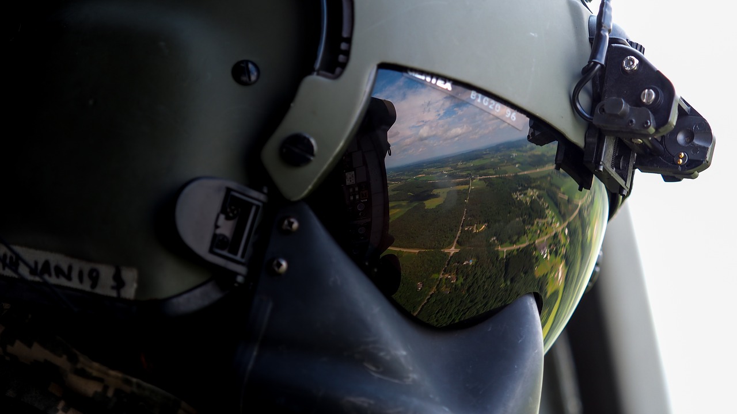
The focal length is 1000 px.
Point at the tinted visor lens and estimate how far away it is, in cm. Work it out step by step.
Position in the image: (479, 207)
Endpoints: (382, 68), (563, 325)
Span in pixels = √((563 - 382)² + (325 - 68)²) = 314 px
Real span ≈ 13.5 cm
Depth = focal length × real span / span in pixels = 1000 × 13.5 / 314 = 43.0 cm
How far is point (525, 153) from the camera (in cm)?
43.2
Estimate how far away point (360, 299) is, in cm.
40.4
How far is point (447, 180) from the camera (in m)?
0.423
